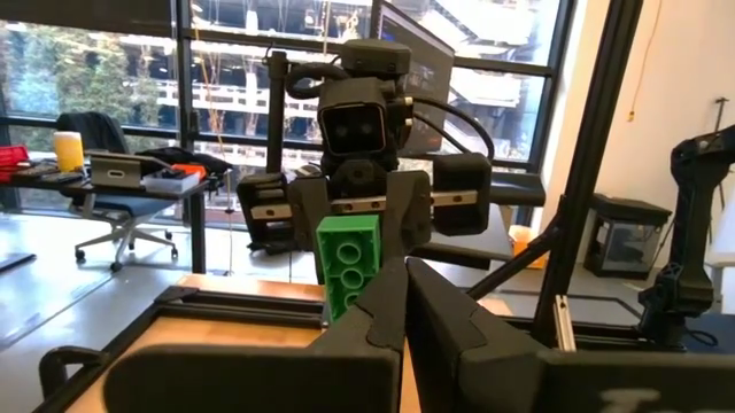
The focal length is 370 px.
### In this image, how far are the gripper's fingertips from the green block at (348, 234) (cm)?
5.4 centimeters

